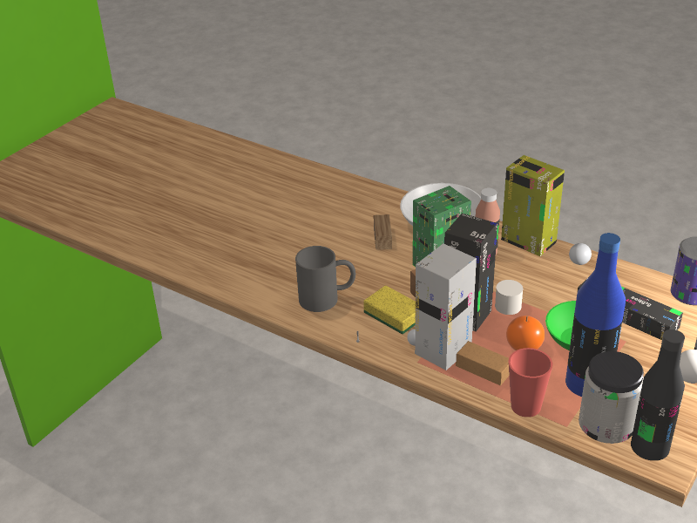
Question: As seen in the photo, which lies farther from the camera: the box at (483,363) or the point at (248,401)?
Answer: the point at (248,401)

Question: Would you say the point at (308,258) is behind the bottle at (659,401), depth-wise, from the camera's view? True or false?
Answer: true

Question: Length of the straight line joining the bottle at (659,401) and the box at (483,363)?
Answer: 0.32m

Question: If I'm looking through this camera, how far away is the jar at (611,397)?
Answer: 1.51m

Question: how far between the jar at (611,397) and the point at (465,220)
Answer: 0.41m

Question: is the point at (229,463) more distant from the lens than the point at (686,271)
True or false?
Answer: true

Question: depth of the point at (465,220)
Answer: 1.74m

